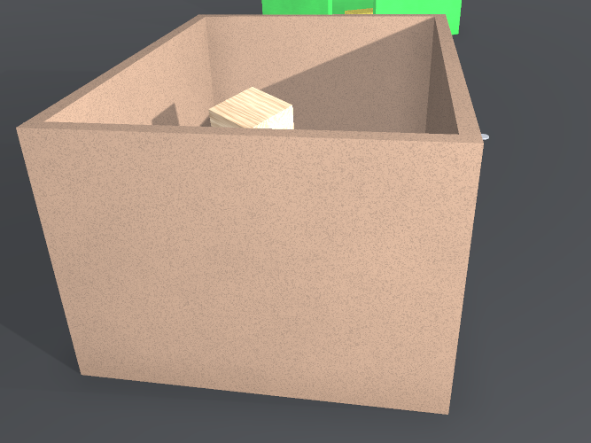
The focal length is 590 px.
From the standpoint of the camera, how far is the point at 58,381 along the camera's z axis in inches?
19.49

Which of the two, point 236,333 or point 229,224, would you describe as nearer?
point 229,224

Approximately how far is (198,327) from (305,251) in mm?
112

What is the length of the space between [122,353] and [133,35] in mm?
1401

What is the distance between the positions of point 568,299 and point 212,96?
18.90 inches

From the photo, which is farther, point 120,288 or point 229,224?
point 120,288

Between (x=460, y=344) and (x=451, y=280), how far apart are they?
149mm

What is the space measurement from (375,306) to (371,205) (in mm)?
79

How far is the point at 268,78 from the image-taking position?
74.8cm

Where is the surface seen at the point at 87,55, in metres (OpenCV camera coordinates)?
(-0.529, -0.422, 1.495)

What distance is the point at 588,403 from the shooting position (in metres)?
0.461

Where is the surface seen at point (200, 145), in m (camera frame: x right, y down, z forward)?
(-0.060, -0.048, 0.377)

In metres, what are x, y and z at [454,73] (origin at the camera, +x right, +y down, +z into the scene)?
(0.128, -0.119, 0.475)

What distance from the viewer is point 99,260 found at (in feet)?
1.433

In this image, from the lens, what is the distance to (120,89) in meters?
0.512

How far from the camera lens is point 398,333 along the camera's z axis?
425 millimetres

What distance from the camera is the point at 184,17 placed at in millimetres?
1912

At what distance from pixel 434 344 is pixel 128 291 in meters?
0.227

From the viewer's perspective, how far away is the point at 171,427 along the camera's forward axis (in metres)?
0.450

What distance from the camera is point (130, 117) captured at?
53.4 cm
